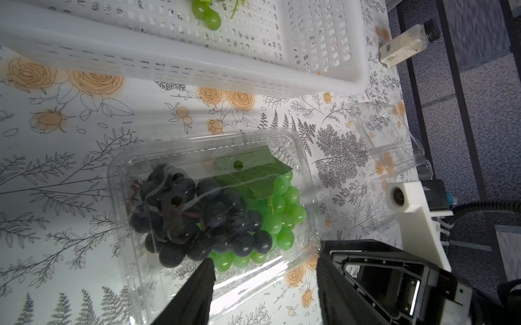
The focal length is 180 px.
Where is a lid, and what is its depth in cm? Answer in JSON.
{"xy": [429, 25], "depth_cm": 37.9}
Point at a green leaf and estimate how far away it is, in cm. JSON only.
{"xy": [252, 181], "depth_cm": 16.6}
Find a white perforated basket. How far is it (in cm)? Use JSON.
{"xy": [288, 49], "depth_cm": 28.9}
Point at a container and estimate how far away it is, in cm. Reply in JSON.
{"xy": [151, 280], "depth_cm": 17.1}
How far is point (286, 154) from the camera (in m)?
0.27
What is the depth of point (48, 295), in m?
0.14
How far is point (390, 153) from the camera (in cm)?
42.5
